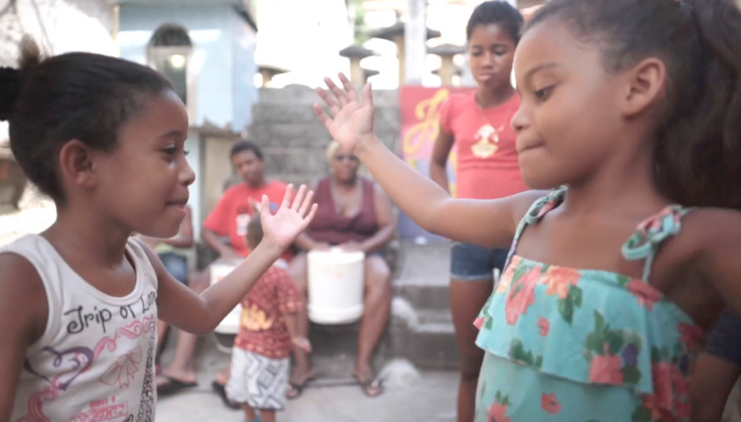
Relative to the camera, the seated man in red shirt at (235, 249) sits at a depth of 11.7 ft.
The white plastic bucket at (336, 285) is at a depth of 10.4 ft.
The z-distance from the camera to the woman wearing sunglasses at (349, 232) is 11.3 ft.
